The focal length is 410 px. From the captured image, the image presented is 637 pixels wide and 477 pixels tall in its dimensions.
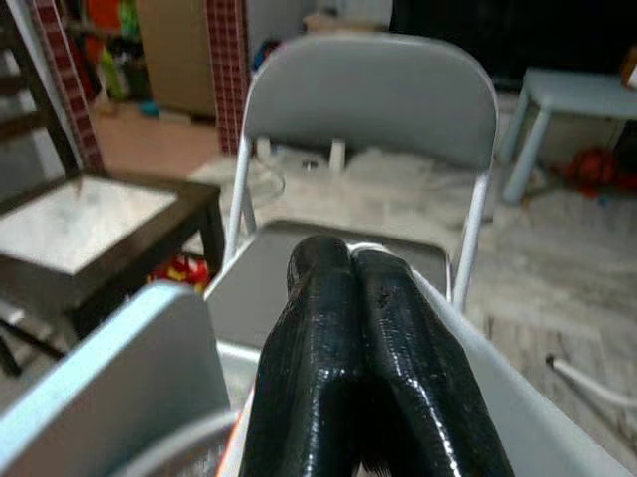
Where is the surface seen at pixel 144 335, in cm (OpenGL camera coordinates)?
(-12.7, -6.8, -28.5)

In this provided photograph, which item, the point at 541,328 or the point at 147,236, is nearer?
the point at 147,236

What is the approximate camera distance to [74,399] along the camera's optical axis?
235 millimetres

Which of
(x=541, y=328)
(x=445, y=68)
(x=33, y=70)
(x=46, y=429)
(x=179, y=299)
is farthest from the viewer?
(x=541, y=328)

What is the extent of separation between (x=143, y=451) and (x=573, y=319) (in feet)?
4.024

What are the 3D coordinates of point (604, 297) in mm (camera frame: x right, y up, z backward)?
(887, -176, -1237)

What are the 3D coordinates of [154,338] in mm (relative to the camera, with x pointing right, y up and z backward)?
(-123, -72, -294)

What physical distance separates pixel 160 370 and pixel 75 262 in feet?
1.517

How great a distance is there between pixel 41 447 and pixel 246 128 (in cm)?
59.0

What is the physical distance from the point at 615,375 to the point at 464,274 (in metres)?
0.685

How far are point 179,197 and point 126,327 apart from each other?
0.589 m

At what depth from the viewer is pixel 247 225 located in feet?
2.569

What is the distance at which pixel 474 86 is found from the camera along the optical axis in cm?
62.8

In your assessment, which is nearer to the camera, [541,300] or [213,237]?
[213,237]

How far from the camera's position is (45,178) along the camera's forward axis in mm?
984

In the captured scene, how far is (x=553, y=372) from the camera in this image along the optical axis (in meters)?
1.005

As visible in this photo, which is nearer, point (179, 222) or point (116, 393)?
point (116, 393)

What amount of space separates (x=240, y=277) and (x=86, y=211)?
0.377 meters

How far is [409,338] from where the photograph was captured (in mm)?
61

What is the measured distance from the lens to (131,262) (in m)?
0.664

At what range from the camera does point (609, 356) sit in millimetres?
1054

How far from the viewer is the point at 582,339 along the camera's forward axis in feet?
3.596

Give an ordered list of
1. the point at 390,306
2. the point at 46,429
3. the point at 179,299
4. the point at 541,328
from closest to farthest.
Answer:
1. the point at 390,306
2. the point at 46,429
3. the point at 179,299
4. the point at 541,328
